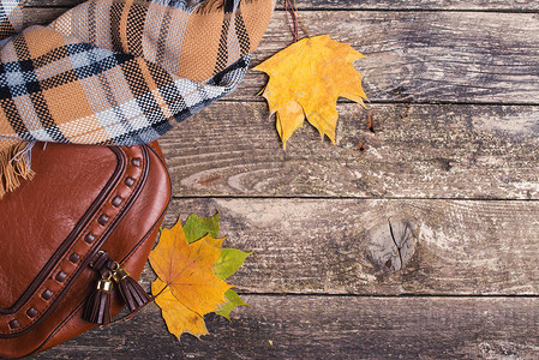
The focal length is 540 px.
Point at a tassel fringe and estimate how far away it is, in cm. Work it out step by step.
Location: (131, 291)
Opposite edges: (117, 270), (142, 306)
Size in pixels = √((142 − 117)² + (306 − 270)²) = 44 px
Physical size ≈ 4.2 cm
Depth = focal length × physical size ÷ size in pixels = 540 × 4.2 ÷ 44 = 51.5 cm
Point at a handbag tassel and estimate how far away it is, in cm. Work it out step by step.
Location: (100, 304)
Opposite edges: (94, 323), (107, 277)
Size in pixels = √((107 − 94)² + (323 − 277)²) = 48 px
Physical size ≈ 4.5 cm
Depth = focal length × physical size ÷ size in pixels = 540 × 4.5 ÷ 48 = 50.6 cm
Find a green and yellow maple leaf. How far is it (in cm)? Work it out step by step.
Location: (311, 84)
Opposite edges: (276, 123), (349, 46)
Size in pixels = √((349 − 276)² + (123 − 46)²) = 106 px
Physical size ≈ 11.1 cm
Depth = focal length × physical size ÷ size in pixels = 540 × 11.1 ÷ 106 = 56.5 cm
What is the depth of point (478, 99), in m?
0.583
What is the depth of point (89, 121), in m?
0.512
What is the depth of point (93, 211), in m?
0.500
